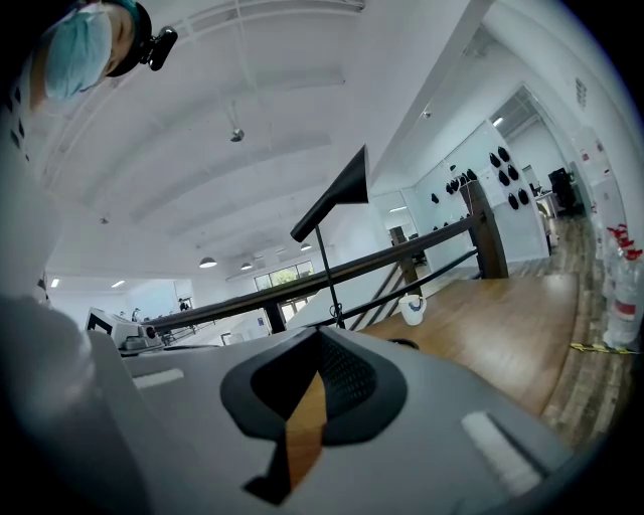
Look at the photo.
If I drew a straight line from the mug at column 412, row 309 to the spot at pixel column 263, row 121, how long would it be? Spell it out.
eleven feet
I want to know how far the spot at pixel column 197, row 236 is from the camera. Spell it out.
fourteen feet
In this image, which is closer: the spot at pixel column 322, row 151 or the mug at column 412, row 309?
the mug at column 412, row 309
Between the spot at pixel column 414, row 336 and the spot at pixel column 205, row 231, how far is it? Spell it out.
nineteen feet
Who's closer to the camera, the spot at pixel column 414, row 336 or the spot at pixel column 347, row 130?
the spot at pixel column 414, row 336
Compute the depth of the spot at pixel column 263, row 121 in camera coordinates. Spell it out.
seven feet
